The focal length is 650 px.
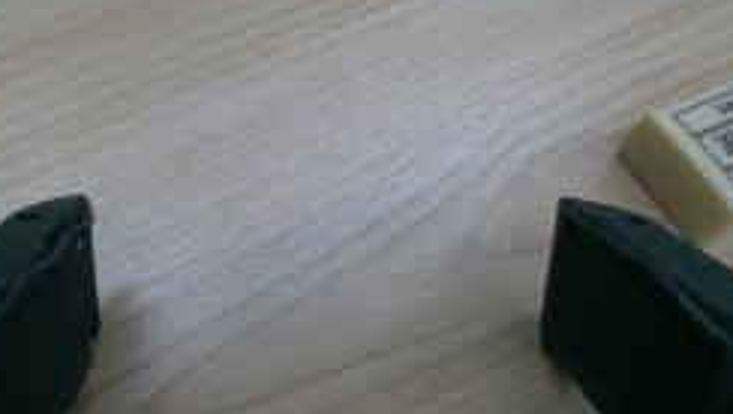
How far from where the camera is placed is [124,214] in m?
0.111

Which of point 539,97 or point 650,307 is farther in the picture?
point 539,97

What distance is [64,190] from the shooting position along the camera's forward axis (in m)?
0.112

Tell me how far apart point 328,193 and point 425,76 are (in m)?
0.034

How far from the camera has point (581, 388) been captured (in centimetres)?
10.1

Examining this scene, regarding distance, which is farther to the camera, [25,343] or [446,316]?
[446,316]

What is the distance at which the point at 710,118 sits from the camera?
122 mm

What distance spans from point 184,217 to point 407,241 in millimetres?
39

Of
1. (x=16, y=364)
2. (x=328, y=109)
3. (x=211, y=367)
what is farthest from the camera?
(x=328, y=109)

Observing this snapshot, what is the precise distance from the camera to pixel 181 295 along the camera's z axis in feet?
0.348

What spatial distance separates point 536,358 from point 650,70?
2.72 inches

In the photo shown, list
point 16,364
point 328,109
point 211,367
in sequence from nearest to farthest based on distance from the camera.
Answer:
point 16,364 → point 211,367 → point 328,109

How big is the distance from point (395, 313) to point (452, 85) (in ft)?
0.165

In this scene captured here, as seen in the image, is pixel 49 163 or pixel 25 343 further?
pixel 49 163

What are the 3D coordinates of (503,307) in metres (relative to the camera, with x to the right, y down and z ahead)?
(0.022, 0.017, 0.114)

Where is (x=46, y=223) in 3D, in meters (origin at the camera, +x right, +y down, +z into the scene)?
(-0.040, 0.002, 0.076)

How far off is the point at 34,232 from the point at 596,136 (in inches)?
4.10

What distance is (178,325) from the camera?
104 mm

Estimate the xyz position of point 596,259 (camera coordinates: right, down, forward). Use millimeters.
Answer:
(28, 6, 86)

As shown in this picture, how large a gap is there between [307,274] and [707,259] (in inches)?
2.26

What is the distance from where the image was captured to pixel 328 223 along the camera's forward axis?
11.6 centimetres

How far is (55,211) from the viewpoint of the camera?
0.261 ft

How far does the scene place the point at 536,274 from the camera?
4.64 inches
